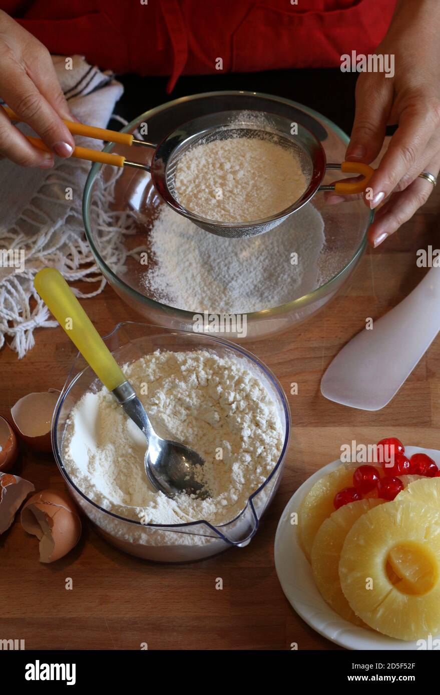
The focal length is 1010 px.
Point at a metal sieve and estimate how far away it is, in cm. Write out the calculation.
Pixel: (223, 132)
Edge pixels: (0, 107), (370, 174)
Size in pixels = √((370 − 0)² + (174 − 107)²) = 376 px
Physical size ≈ 28.7 cm
Distance = focal length × physical size ÷ size in pixels = 1010 × 28.7 ÷ 376 = 77.1 cm
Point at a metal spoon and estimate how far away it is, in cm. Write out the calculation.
Pixel: (104, 365)
Edge pixels: (39, 272), (202, 497)
Size in pixels = √((202 − 39)² + (497 − 272)²) = 278 px
Physical size ≈ 18.9 cm
Distance = focal length × physical size ÷ size in pixels = 1010 × 18.9 ÷ 278 = 68.7 cm
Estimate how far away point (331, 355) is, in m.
0.765
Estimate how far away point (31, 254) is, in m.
0.820
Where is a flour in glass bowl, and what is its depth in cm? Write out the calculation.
Pixel: (188, 418)
Edge pixels: (65, 466), (278, 412)
Size in pixels = √((278 − 65)² + (466 − 412)²) = 220 px
Physical size ≈ 15.0 cm
Distance = focal length × physical size ÷ size in pixels = 1010 × 15.0 ÷ 220 = 68.9 cm
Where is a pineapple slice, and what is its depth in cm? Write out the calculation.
Pixel: (333, 554)
Edge pixels: (331, 607), (345, 504)
Size in pixels = √((345 − 331)² + (607 − 504)²) = 104 px
Physical size ≈ 6.5 cm
Distance = focal length × physical size ÷ size in pixels = 1010 × 6.5 ÷ 104 = 63.1 cm
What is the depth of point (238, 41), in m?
0.882
